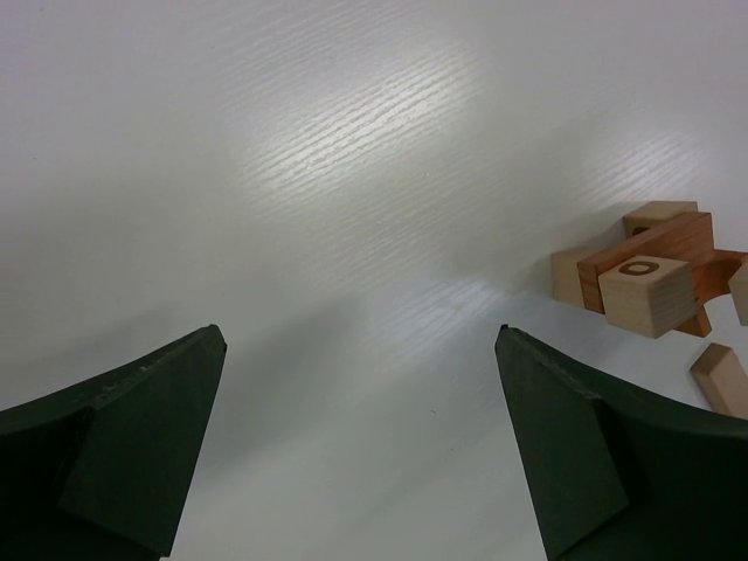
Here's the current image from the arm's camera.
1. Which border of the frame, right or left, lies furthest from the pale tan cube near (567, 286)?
Left
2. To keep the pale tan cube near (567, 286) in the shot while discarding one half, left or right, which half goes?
Left
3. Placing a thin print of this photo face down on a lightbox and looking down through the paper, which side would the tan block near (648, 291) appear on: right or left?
Left
